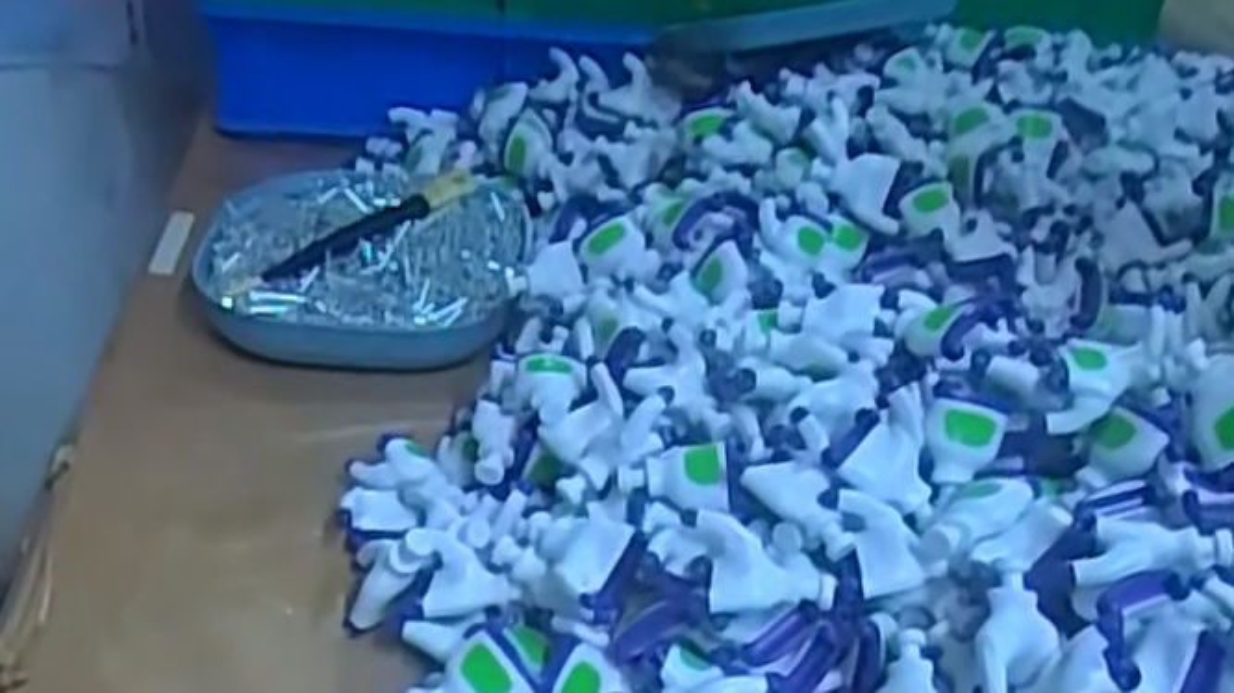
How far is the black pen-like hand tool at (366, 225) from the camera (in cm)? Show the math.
Edge pixels: (234, 297), (471, 173)
Actual size across the view ≈ 12.0 cm
Size in pixels = √((471 - 234)² + (297 - 173)²) = 267 px
Focal length ≈ 1310 px
Depth = focal length · actual size / size in pixels = 1310 · 12.0 / 267 = 58.9 cm
